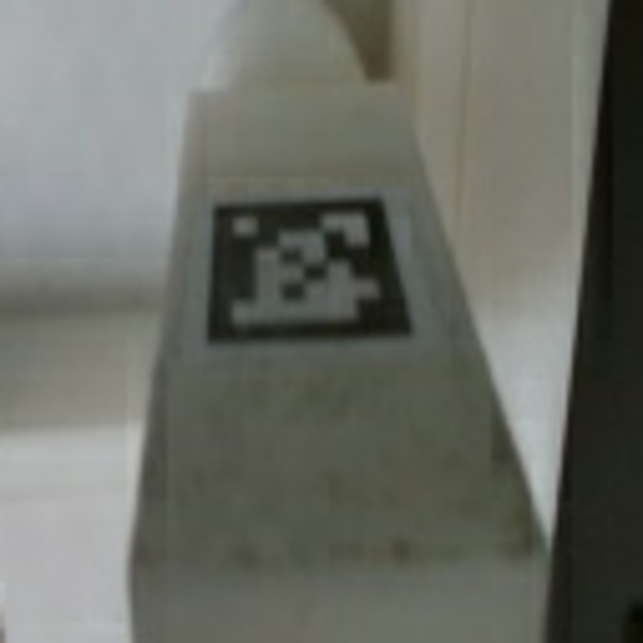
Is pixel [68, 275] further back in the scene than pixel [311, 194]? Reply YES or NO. YES
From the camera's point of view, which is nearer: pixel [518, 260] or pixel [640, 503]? pixel [518, 260]
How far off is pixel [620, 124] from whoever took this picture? 15.6 cm
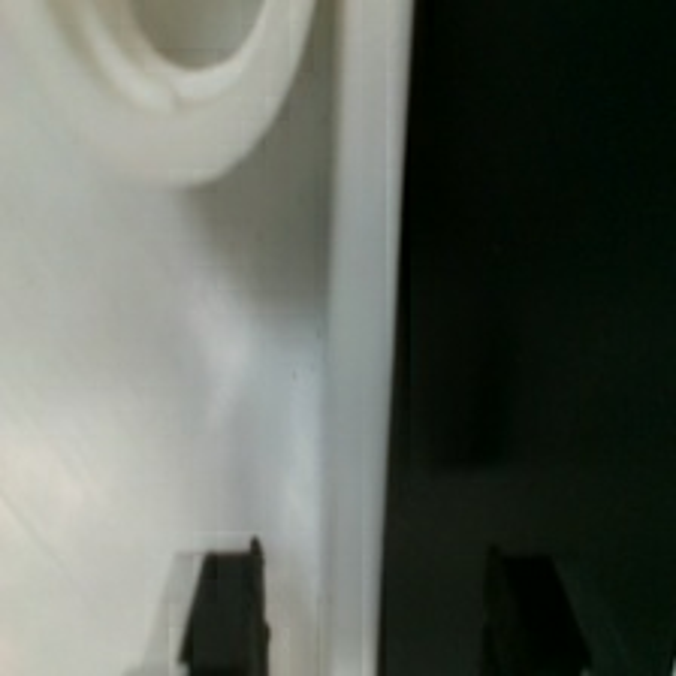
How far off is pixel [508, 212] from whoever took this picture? 12.3 cm
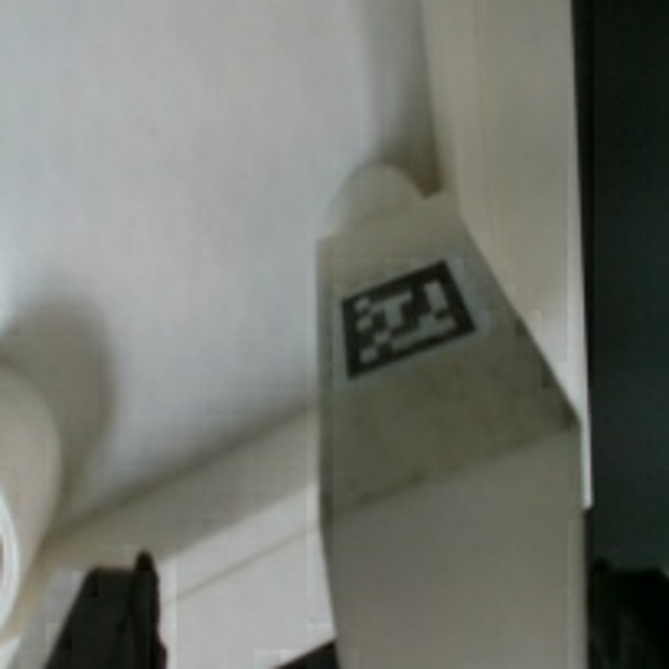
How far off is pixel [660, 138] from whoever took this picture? 14.5 cm
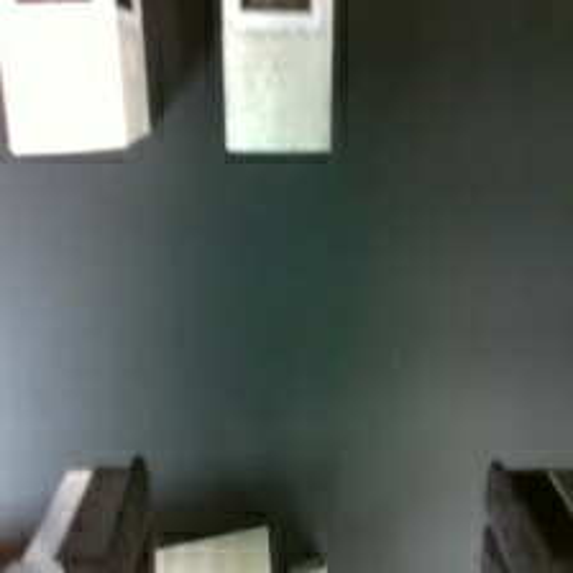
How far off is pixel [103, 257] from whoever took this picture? 14.8 cm
